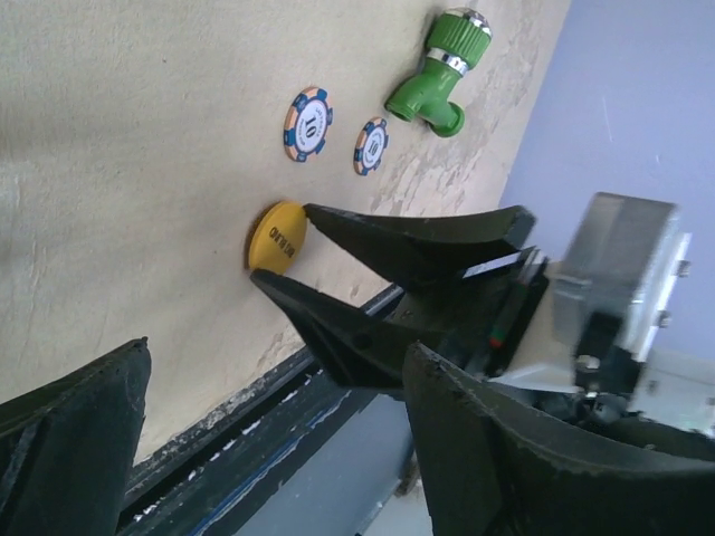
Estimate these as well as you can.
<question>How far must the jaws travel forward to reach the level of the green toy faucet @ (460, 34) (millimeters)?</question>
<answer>244 mm</answer>
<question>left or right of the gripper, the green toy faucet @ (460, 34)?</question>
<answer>right</answer>
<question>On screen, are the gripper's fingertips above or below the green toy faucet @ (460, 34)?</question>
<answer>below</answer>
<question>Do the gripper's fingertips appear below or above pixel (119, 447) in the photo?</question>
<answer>above</answer>
